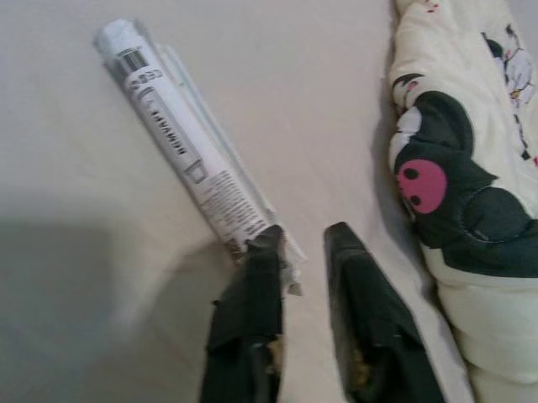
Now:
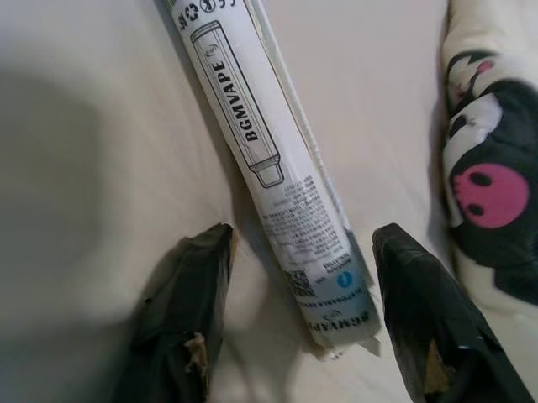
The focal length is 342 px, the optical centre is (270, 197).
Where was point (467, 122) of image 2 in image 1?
[397, 131]
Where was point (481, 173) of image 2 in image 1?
[410, 169]
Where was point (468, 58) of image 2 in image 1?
[402, 81]
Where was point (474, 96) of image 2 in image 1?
[406, 109]
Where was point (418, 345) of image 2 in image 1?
on the gripper
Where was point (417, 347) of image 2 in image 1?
on the gripper
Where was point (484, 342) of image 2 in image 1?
on the gripper
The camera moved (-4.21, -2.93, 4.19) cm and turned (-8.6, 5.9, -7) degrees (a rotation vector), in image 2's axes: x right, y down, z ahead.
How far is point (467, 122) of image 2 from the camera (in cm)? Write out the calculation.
In image 1: (397, 131)
Lens distortion: small
Corrected for the turn = (397, 131) rotated by (8.6, -5.9, 7) degrees = (372, 93)
Disparity in x = 372 - 467 = -95 px
Pixels from centre = 372 - 270 = 102 px
Depth = (focal length × move right - pixels from centre × move ahead) / disparity = (342 × (-4.21) - 102 × 4.19) / (-95) = (-1439.82 - 427.38) / (-95) = -1867.2 / (-95) = 19.7 cm
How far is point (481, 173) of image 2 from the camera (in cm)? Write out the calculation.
In image 1: (410, 169)
Lens distortion: small
Corrected for the turn = (410, 169) rotated by (8.6, -5.9, 7) degrees = (378, 133)
Disparity in x = 378 - 481 = -103 px
Pixels from centre = 378 - 270 = 108 px
Depth = (focal length × move right - pixels from centre × move ahead) / disparity = (342 × (-4.21) - 108 × 4.19) / (-103) = (-1439.82 - 452.52) / (-103) = -1892.34 / (-103) = 18.4 cm
